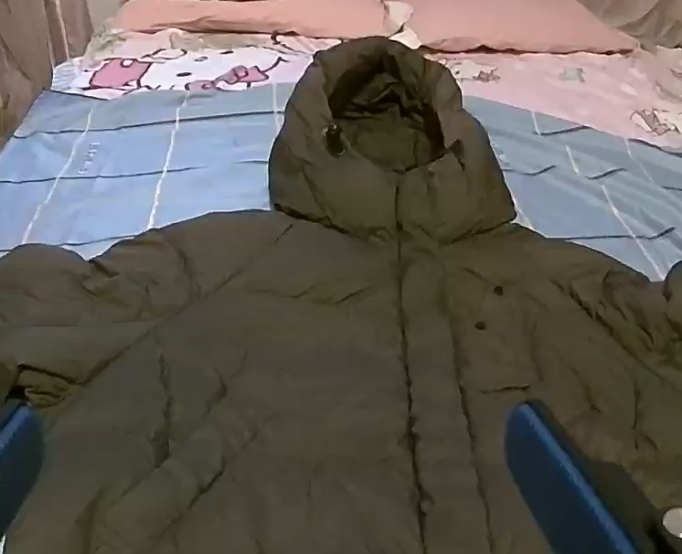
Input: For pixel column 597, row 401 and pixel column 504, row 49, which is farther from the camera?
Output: pixel column 504, row 49
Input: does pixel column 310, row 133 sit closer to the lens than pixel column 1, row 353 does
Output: no
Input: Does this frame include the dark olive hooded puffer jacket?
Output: yes
